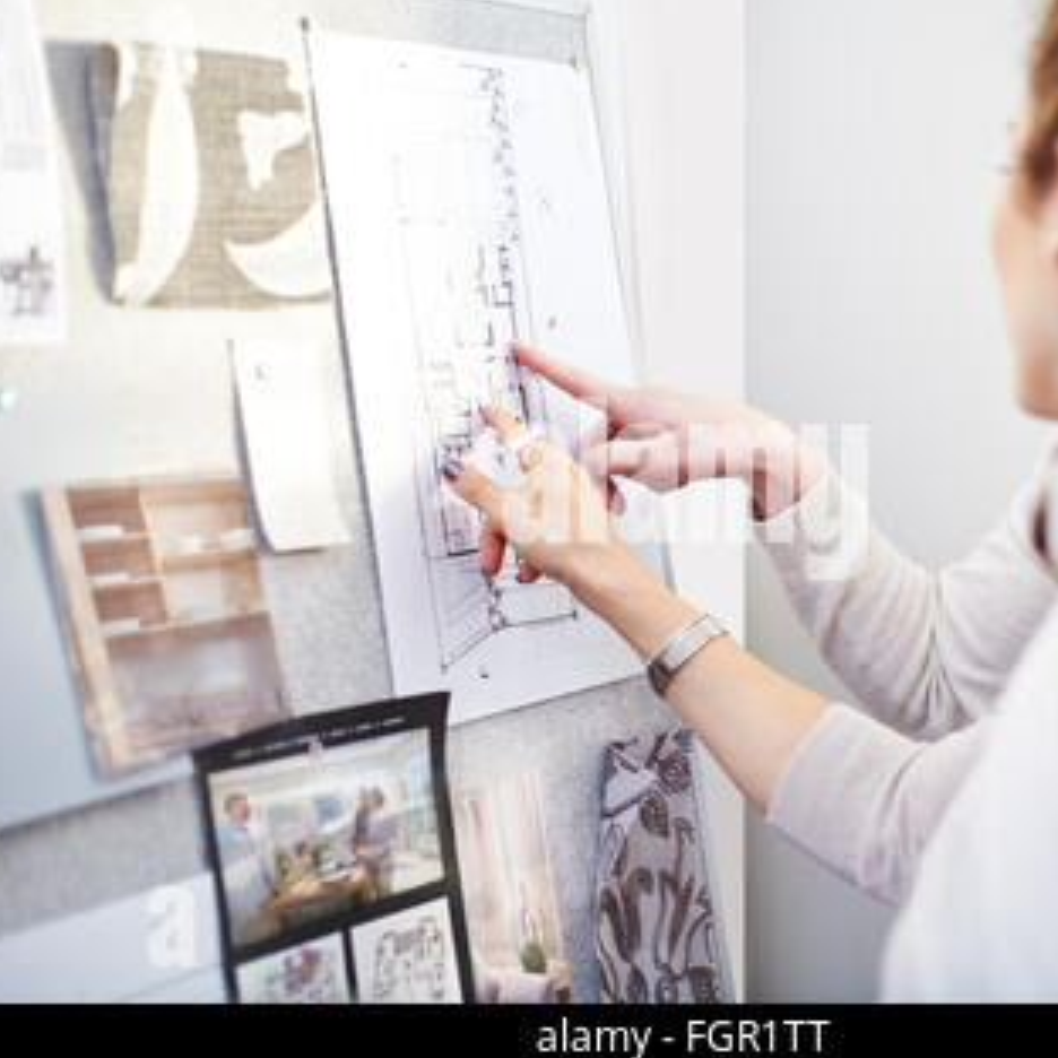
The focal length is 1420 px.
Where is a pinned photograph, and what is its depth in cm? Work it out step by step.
Location: (340, 852)
Edges: (300, 720), (384, 1002)
Size in pixels = sqrt((384 - 300)^2 + (1002 - 720)^2) = 294 px
True size: about 16.6 cm
Distance = focal length * true size / size in pixels = 1420 * 16.6 / 294 = 80.2 cm
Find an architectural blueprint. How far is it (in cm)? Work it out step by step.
Location: (445, 337)
Edges: (445, 52), (493, 710)
Size in pixels = sqrt((493 - 445)^2 + (710 - 52)^2) = 660 px
True size: about 39.9 cm
Distance = focal length * true size / size in pixels = 1420 * 39.9 / 660 = 85.8 cm
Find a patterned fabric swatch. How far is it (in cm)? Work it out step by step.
Location: (652, 879)
Edges: (645, 737), (659, 1002)
Size in pixels = sqrt((659 - 645)^2 + (1002 - 737)^2) = 265 px
True size: about 17.7 cm
Distance = focal length * true size / size in pixels = 1420 * 17.7 / 265 = 94.8 cm
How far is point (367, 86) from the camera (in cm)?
82.3
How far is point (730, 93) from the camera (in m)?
1.019
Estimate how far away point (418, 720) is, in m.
0.835
